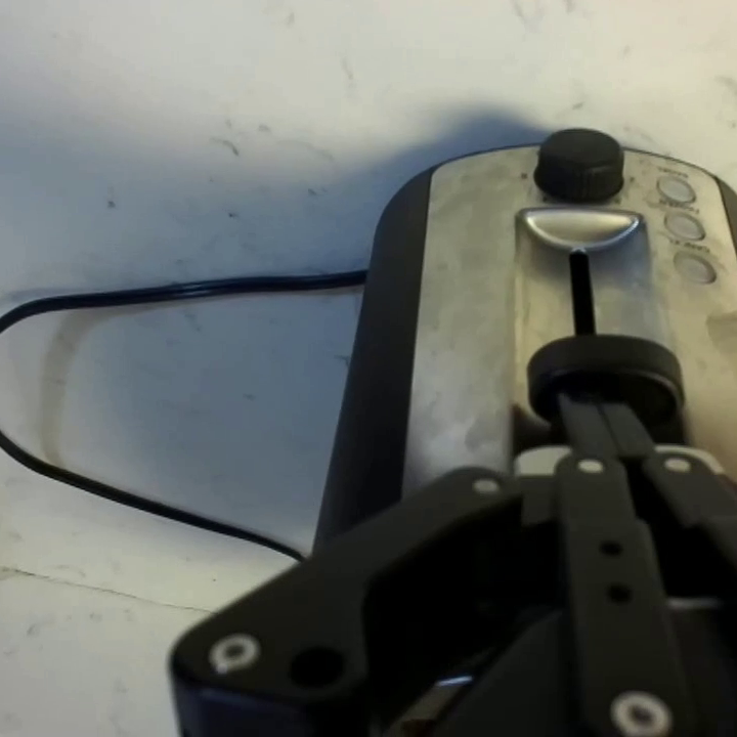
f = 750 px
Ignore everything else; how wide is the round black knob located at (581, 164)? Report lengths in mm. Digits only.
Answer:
27
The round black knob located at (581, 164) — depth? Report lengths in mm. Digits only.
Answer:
235
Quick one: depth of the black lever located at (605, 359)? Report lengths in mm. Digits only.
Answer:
172
